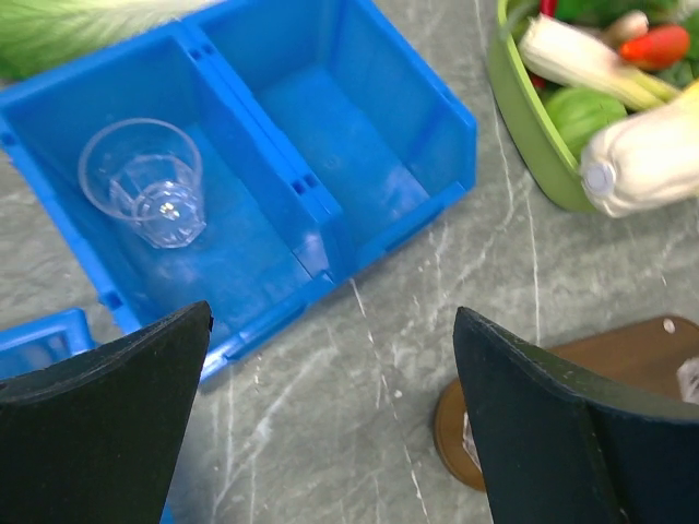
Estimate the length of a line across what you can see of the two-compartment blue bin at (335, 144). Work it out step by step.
Actual size ~ 30.0 cm
Opposite edges: (75, 254), (408, 46)
Apparent size = sqrt((408 - 75)**2 + (254 - 46)**2) = 393 px
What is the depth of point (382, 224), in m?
0.43
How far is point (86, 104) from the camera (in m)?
0.33
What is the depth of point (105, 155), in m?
0.33
